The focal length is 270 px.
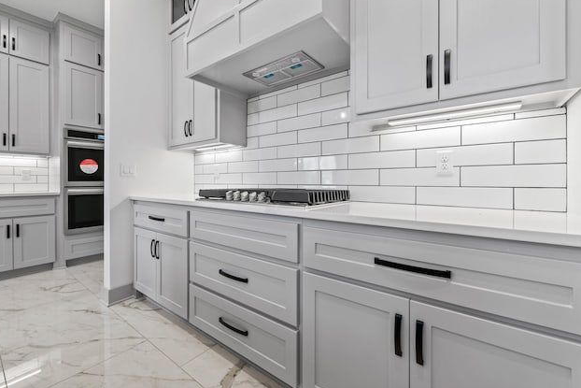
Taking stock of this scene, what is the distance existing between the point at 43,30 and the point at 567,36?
4879 mm

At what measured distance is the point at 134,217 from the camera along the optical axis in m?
2.43

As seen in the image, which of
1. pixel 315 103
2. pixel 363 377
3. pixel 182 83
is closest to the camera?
pixel 363 377

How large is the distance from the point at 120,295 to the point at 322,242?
2129 mm

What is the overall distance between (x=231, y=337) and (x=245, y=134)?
153cm

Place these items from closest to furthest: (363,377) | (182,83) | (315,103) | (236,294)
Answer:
1. (363,377)
2. (236,294)
3. (315,103)
4. (182,83)

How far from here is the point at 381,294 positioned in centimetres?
100

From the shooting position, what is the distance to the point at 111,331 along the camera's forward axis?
1913 millimetres

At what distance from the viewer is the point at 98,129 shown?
11.8ft

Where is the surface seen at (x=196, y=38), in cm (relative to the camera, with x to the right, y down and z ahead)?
(-63, -105, 185)

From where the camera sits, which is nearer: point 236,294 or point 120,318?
point 236,294

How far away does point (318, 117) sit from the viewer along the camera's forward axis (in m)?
1.89

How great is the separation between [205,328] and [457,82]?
185 centimetres

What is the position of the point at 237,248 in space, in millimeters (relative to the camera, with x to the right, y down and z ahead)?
(-284, 291, 1480)

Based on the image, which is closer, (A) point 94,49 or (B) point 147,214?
(B) point 147,214

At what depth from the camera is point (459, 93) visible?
109cm

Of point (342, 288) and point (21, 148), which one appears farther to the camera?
point (21, 148)

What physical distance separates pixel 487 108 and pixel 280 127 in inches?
51.8

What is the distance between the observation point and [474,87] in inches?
41.6

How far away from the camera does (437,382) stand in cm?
90

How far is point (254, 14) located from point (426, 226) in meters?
1.41

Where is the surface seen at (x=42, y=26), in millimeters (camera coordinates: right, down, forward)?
(-3018, -2036, 3354)

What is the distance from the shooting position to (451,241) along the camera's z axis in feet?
2.80
